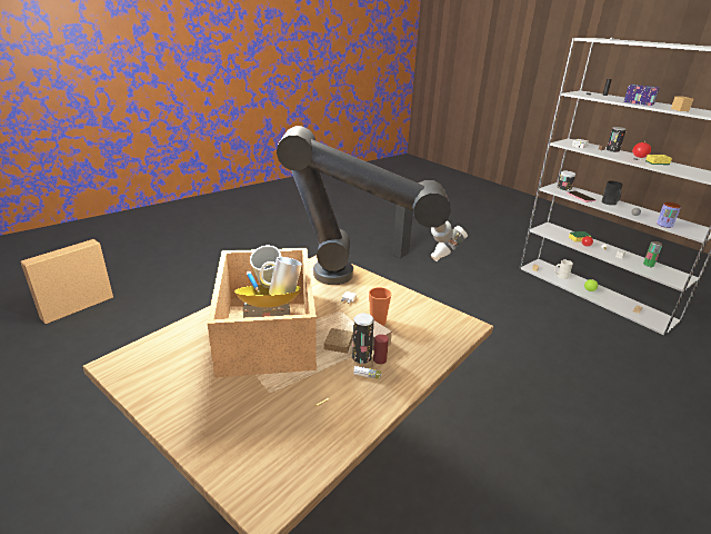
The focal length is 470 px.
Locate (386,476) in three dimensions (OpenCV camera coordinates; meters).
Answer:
(0.108, 0.738, 1.669)

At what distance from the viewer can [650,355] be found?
2.321 m

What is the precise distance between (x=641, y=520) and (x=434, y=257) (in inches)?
43.18

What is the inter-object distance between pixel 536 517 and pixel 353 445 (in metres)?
0.896

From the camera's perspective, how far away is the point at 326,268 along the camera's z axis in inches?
63.49

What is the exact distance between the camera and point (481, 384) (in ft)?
6.886

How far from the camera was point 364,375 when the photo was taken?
4.023ft

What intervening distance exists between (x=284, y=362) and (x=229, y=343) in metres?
0.151

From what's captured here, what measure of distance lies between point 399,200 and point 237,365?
0.658 m

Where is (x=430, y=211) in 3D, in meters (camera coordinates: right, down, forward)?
(0.219, -0.161, 1.385)

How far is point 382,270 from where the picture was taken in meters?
2.969

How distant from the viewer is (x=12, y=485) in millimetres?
1588

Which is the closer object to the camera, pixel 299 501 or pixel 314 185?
pixel 299 501

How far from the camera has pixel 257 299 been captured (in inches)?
49.54

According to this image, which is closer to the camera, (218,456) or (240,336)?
(218,456)

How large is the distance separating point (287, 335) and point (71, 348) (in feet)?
5.125

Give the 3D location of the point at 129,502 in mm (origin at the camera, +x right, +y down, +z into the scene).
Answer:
(-741, 770, 1551)

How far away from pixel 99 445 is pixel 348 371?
1112 millimetres

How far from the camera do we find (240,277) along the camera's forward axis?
149.6 centimetres

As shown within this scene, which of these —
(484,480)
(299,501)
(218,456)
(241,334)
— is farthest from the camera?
(484,480)

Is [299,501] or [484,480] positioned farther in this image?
[484,480]

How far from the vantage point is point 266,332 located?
116.7 cm

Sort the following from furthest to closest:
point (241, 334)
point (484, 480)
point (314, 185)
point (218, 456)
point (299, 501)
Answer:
point (484, 480) → point (314, 185) → point (241, 334) → point (218, 456) → point (299, 501)
